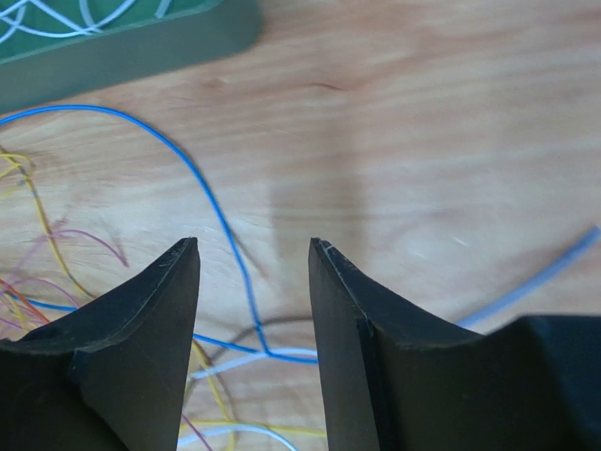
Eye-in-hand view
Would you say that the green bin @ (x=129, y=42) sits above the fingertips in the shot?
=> yes
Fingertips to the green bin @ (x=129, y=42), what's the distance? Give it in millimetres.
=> roughly 88 mm
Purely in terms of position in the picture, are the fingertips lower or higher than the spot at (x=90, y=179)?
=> lower
